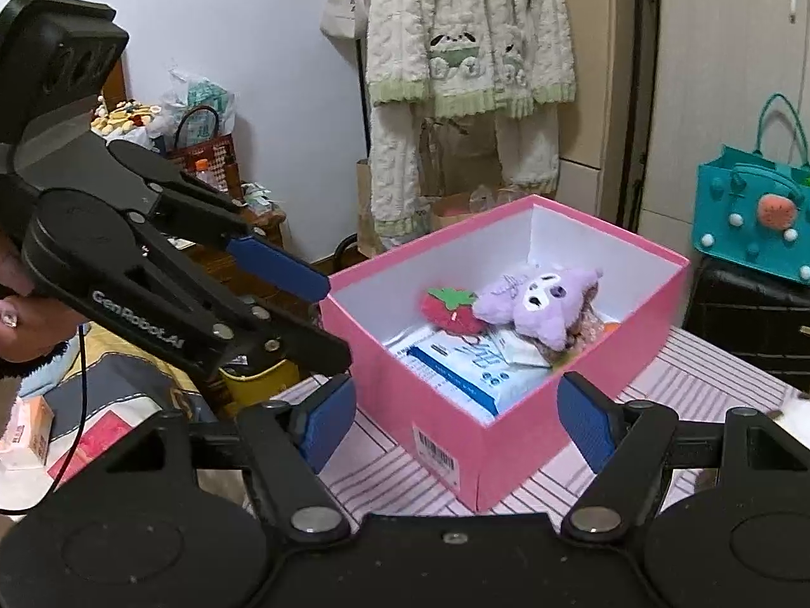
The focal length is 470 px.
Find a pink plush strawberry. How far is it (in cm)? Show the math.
Pixel: (446, 308)
Edge pixels: (450, 332), (457, 290)
Apparent size = sqrt((457 - 450)^2 + (332 - 290)^2) = 43 px
Actual size ≈ 4.3 cm
Depth = focal length * actual size / apparent size = 470 * 4.3 / 43 = 47.0 cm
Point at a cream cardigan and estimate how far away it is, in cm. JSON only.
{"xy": [470, 30], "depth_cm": 93.7}
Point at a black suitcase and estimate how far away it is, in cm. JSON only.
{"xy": [780, 325], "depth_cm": 78.9}
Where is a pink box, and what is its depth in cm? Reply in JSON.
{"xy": [372, 302], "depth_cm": 43.5}
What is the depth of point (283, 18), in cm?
124.3
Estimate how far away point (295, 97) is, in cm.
139.0
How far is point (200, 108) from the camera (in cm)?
109.0
